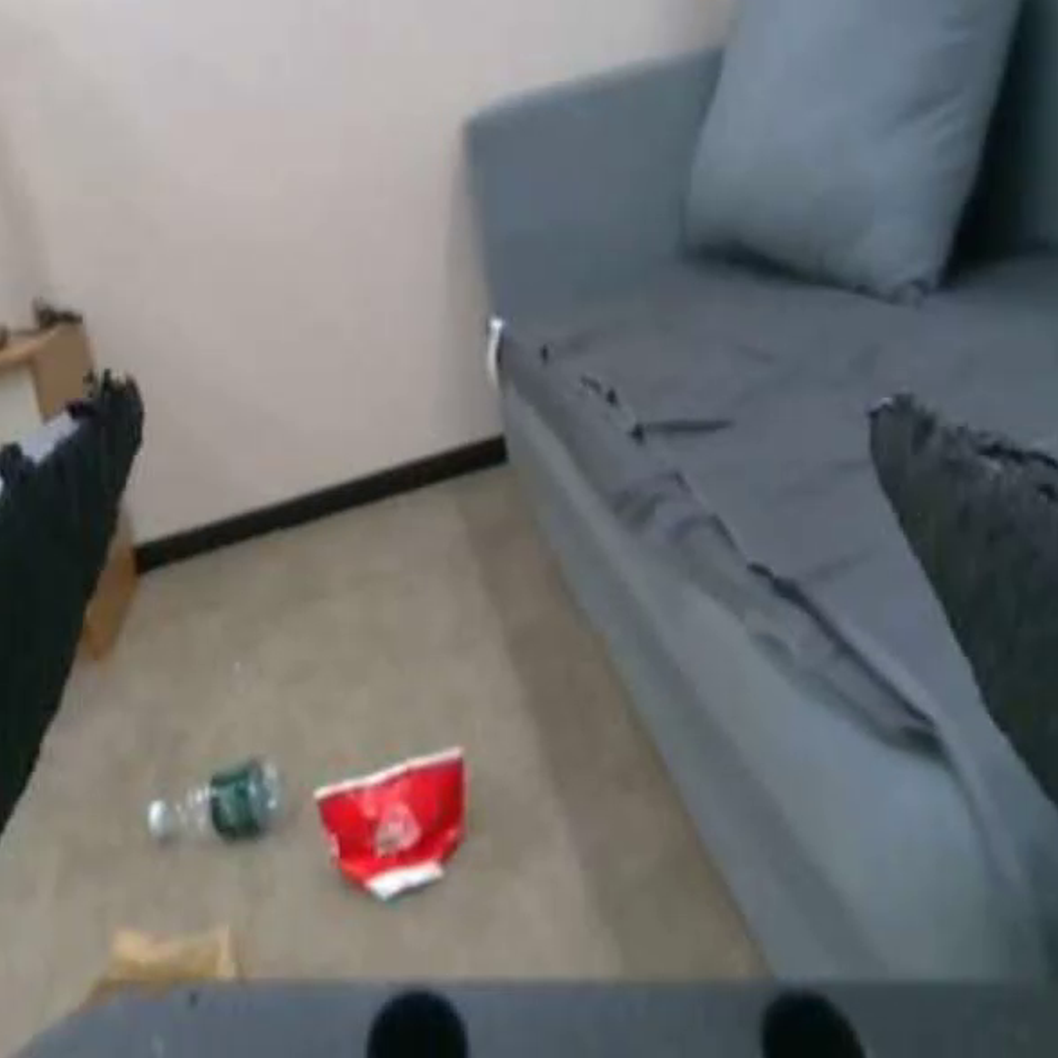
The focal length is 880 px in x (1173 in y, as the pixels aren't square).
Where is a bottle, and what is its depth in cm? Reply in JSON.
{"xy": [240, 801], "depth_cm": 105.2}
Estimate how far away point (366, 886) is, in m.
0.946
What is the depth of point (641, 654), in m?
0.960
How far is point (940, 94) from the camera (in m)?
1.089
